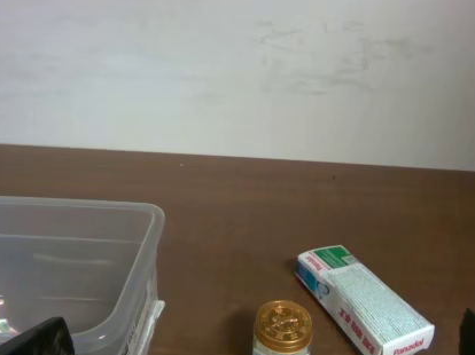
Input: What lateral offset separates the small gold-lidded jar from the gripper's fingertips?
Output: 21 mm right
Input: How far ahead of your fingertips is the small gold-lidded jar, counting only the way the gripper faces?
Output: 120 mm
